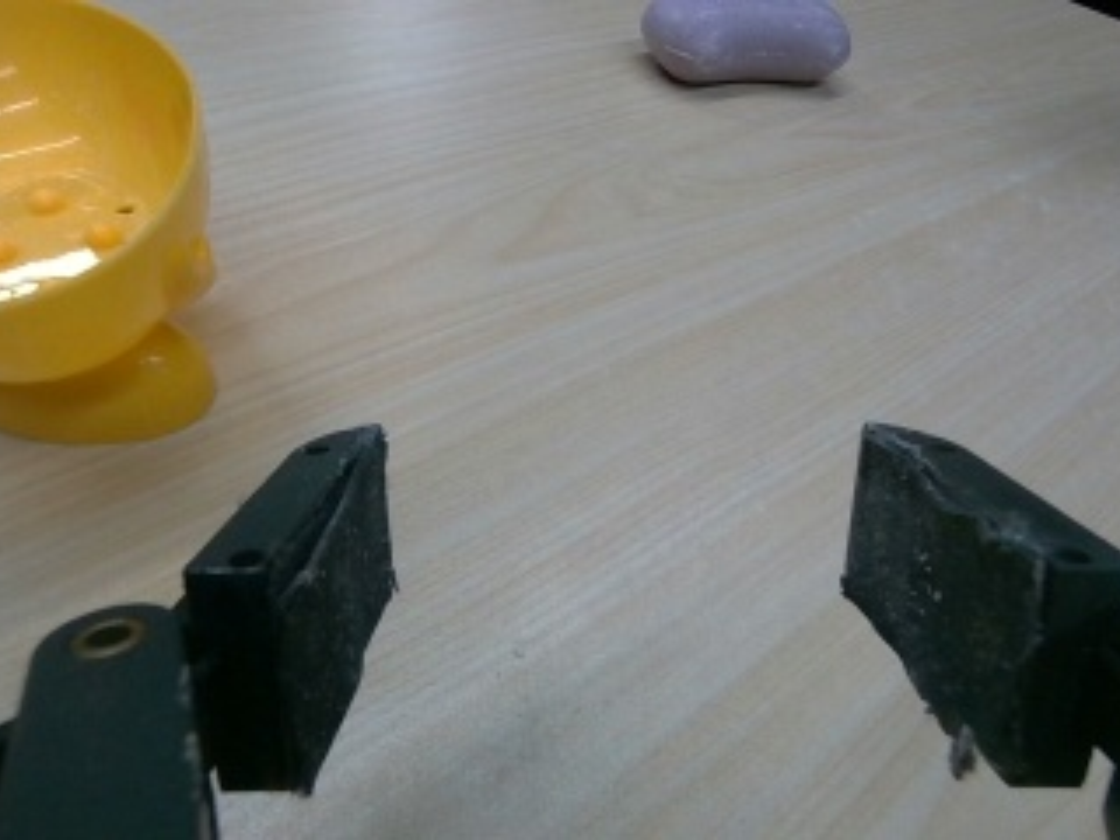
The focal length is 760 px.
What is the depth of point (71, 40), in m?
0.187
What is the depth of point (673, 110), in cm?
32.0
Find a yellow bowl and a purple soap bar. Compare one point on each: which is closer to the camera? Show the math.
Yellow bowl: pixel (15, 148), depth: about 18.5 cm
Purple soap bar: pixel (715, 40), depth: about 32.1 cm
Comparison: 18.5 < 32.1
Closer: yellow bowl
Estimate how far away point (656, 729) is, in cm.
13.9
